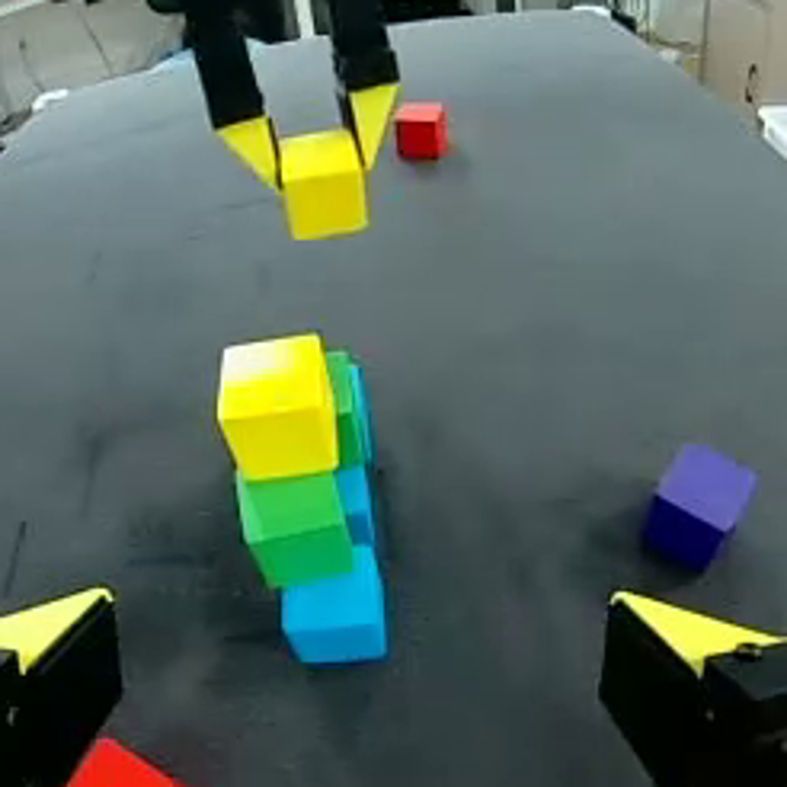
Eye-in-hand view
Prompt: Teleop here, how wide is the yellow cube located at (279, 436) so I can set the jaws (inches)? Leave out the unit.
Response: 1.2

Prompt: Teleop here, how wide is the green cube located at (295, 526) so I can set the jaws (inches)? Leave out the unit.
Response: 1.2

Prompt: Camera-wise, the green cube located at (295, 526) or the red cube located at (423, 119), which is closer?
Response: green cube

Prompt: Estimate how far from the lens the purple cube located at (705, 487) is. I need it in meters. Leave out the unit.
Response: 0.215

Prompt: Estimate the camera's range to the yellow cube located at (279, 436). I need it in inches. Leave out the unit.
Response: 7.5

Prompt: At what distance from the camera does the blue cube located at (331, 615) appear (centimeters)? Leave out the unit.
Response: 20.2

